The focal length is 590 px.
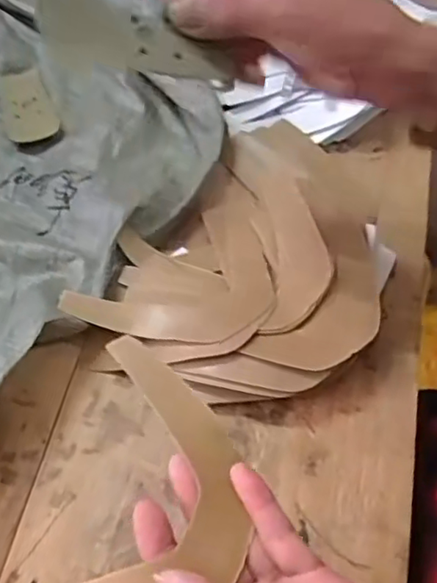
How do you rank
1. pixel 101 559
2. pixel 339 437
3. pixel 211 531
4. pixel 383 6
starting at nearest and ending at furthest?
pixel 211 531 < pixel 383 6 < pixel 101 559 < pixel 339 437

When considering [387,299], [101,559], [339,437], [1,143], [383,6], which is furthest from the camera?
[1,143]

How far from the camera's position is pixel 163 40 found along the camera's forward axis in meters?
0.312

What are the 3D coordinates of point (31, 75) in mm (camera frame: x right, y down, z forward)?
(-172, -196, 547)

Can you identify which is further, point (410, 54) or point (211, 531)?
point (410, 54)

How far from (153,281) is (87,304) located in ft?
0.163

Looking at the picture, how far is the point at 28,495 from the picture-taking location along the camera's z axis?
1.205 ft

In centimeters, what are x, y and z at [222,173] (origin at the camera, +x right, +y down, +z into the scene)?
(0.3, -9.8, 50.4)

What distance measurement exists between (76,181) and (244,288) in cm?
16.3

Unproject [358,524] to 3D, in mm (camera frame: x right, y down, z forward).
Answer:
(87, 145, 359)

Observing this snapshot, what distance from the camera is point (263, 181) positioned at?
19.43 inches

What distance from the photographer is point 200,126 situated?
1.666 ft

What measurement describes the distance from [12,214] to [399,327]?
0.315 meters

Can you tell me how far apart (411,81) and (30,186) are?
307 millimetres

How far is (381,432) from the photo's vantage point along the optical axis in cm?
39.0

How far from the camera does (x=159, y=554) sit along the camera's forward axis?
26.0cm

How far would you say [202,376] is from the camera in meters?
0.384

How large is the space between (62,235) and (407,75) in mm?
273

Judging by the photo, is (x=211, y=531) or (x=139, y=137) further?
(x=139, y=137)

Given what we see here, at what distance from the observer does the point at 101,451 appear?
37.9 centimetres

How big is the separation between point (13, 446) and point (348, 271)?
25.9cm

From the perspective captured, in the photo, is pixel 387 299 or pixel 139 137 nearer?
pixel 387 299

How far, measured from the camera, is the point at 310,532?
35.4cm
